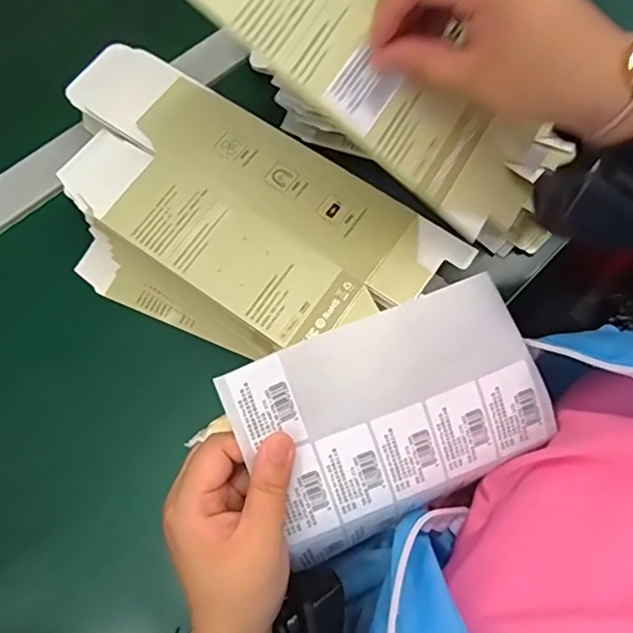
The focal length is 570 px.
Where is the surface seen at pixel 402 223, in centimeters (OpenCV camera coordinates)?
(5.4, -5.8, 35.4)

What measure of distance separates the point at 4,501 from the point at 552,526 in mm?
492

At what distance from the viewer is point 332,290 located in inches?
13.37

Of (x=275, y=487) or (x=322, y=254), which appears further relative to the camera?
(x=322, y=254)

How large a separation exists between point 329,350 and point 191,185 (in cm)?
14.8

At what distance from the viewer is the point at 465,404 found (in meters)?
0.311

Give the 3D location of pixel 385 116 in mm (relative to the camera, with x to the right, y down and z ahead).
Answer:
(35, -103, 290)

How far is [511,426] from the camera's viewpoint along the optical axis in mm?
317

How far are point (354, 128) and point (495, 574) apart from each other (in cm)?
23.2

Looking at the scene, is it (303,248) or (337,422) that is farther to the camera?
(303,248)

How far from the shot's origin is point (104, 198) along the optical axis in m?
0.365

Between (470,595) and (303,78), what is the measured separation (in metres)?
0.266

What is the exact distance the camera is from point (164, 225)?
35.6 cm

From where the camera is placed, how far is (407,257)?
34.8 centimetres

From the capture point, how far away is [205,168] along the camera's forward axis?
1.204 feet

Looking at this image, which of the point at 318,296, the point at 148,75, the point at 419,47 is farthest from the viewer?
the point at 148,75

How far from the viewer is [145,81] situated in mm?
395

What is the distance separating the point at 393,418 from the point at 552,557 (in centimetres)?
9.8

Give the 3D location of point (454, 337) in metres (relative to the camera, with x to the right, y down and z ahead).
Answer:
(0.074, 0.011, 0.302)

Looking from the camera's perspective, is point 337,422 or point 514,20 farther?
point 337,422

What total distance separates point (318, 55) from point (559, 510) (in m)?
0.253

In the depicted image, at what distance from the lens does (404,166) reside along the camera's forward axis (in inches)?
11.87

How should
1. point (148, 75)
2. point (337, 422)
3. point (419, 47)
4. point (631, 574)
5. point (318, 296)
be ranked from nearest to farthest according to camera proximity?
point (631, 574) → point (419, 47) → point (337, 422) → point (318, 296) → point (148, 75)
